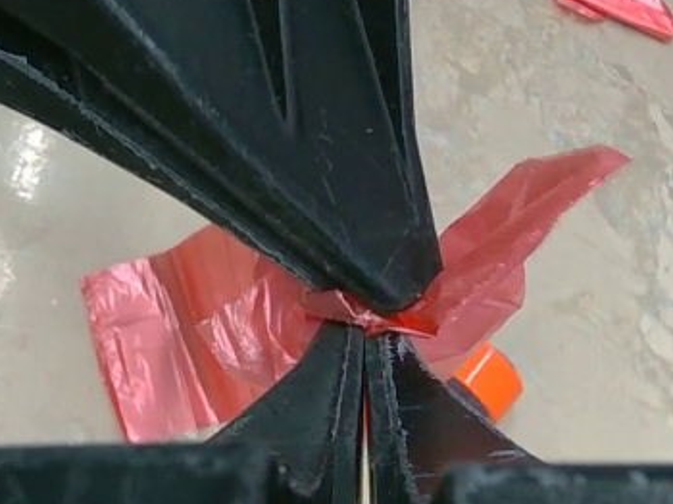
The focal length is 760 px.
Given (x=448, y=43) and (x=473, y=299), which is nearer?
(x=473, y=299)

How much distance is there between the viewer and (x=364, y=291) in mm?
124

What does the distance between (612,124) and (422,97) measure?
165mm

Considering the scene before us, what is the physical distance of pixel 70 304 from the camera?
1.578ft

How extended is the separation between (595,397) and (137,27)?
1.664ft

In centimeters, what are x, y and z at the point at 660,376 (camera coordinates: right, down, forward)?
(24.2, 9.3, 55.5)

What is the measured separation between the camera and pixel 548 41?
618 millimetres

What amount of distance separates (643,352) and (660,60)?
0.857 feet

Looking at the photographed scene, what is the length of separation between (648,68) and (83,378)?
0.511 m

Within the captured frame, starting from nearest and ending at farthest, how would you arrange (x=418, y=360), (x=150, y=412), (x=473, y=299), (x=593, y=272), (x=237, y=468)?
(x=237, y=468) < (x=418, y=360) < (x=473, y=299) < (x=150, y=412) < (x=593, y=272)

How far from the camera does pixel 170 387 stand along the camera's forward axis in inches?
18.78

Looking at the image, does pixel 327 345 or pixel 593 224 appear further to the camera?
pixel 593 224

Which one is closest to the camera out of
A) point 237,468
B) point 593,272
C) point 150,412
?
point 237,468

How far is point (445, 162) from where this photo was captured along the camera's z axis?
22.28 inches

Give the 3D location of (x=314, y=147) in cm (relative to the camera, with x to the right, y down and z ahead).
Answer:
(-0.3, -1.6, 11.7)

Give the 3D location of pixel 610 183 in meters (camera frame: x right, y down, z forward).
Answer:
(0.219, -0.055, 0.592)

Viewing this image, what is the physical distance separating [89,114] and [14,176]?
1.361 ft

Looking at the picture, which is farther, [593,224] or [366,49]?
[593,224]

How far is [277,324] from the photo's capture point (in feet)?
0.500

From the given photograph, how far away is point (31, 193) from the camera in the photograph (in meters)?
0.495

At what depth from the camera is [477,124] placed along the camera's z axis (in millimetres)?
580

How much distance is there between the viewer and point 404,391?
0.097 metres

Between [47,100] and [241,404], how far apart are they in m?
0.380
